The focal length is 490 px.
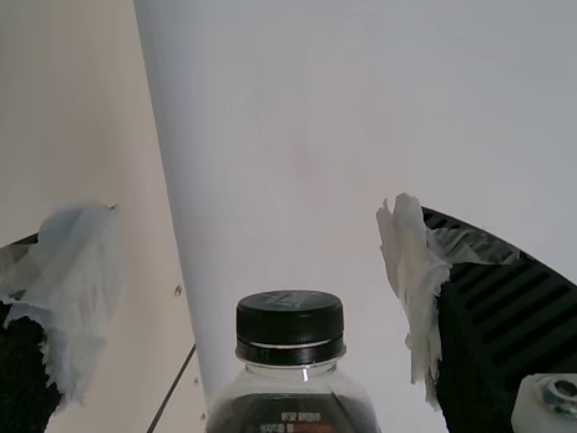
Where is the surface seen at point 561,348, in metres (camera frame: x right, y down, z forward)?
(0.044, 0.021, 0.078)

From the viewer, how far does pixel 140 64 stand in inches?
18.11

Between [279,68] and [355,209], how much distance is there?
0.18 metres

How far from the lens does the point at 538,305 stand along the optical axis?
8.6 centimetres

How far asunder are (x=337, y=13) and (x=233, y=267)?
38.1 cm

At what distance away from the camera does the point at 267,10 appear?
442 millimetres

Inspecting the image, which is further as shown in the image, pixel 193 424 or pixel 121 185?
pixel 193 424

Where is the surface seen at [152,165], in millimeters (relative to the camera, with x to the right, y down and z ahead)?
(-150, -57, 535)

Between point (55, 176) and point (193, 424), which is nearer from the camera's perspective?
point (55, 176)

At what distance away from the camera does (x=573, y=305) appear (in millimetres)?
85

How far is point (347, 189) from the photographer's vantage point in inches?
21.38

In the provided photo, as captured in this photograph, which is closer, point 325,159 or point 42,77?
point 42,77

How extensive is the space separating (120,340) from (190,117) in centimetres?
26.4

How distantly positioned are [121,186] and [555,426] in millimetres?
472

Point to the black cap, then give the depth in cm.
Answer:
(290, 322), 15.7 cm

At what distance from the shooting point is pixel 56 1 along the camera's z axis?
0.34 metres

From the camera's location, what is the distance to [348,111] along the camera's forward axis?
484 millimetres

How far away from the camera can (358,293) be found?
0.64 m
